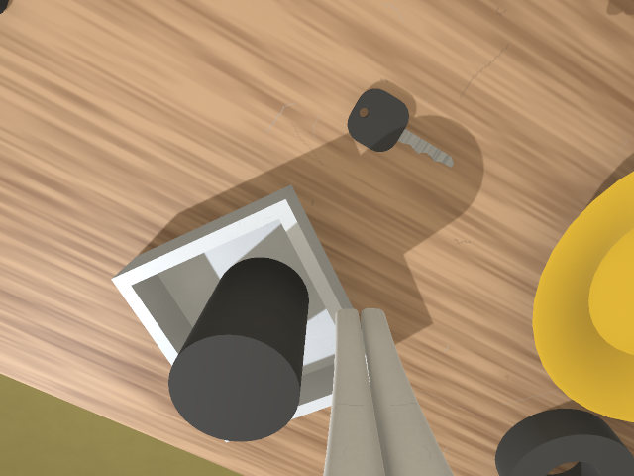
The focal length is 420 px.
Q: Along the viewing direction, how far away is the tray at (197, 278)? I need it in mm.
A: About 213 mm from the camera.
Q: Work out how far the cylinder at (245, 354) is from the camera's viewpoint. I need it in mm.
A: Around 146 mm.
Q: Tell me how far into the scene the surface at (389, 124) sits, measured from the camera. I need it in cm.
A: Estimated at 18.3 cm.
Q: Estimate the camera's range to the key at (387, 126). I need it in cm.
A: Approximately 18.3 cm.
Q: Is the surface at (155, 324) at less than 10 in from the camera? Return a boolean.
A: true
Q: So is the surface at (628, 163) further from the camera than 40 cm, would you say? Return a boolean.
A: false
